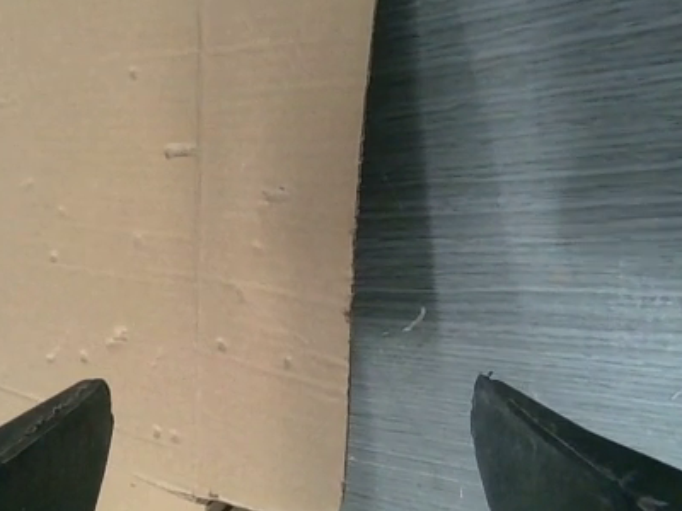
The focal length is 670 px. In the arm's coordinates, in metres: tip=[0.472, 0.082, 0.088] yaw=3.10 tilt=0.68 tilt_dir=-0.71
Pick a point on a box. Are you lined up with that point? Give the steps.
Box: at (58, 137)
Going straight down, the gripper lands at: (347, 333)
Offset right in the image ≈ -0.122 m
Offset up in the image ≈ 0.032 m
Image right, in the arm's axes = (cos(yaw), sin(yaw)) = (cos(3.10), sin(3.10)) = (-0.999, 0.042)
Image up, in the arm's axes = (-sin(yaw), cos(yaw)) = (-0.042, -0.999)
Move = offset right × image right + offset up × image up = -0.122 × (-0.999, 0.042) + 0.032 × (-0.042, -0.999) = (0.121, -0.037) m
Target = tip + move = (0.472, 0.082) + (0.121, -0.037) = (0.593, 0.045) m
Length of the move = √(0.121² + (-0.037)²) = 0.127 m
Lined up (within 0.02 m)? 0.127 ≥ 0.02, so no
